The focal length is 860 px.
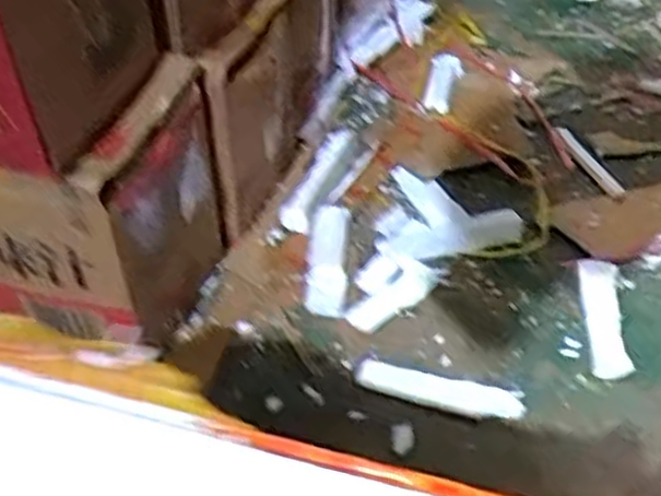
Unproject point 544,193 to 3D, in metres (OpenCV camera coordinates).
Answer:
(0.233, -0.059, 0.939)

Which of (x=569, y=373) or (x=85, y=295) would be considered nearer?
(x=85, y=295)

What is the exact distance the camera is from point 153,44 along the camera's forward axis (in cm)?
71.2

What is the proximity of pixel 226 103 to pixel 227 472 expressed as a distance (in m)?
0.45

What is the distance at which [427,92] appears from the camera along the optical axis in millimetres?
1035

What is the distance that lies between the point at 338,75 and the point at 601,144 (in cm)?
32.1

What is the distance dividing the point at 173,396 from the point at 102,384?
0.03 meters

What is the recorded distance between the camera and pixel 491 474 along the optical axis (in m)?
0.70

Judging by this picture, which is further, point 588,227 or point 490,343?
point 588,227

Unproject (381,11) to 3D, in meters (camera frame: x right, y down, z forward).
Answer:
(0.068, -0.311, 1.136)

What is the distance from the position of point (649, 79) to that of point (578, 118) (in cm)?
14.6

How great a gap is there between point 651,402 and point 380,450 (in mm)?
242

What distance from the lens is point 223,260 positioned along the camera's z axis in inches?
32.84

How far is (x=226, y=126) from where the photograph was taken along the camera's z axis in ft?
2.55

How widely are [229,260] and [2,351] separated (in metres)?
0.44

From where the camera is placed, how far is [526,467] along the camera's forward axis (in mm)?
699

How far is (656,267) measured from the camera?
86.2 centimetres

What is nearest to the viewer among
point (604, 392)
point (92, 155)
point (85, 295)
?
point (92, 155)

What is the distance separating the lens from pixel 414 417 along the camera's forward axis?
72.8cm

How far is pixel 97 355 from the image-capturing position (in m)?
0.40

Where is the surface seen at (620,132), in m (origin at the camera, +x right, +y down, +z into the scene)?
(0.344, -0.137, 1.027)

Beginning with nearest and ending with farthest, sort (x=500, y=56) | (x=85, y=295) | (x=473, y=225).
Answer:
(x=85, y=295)
(x=473, y=225)
(x=500, y=56)

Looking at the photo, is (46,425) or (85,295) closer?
(46,425)
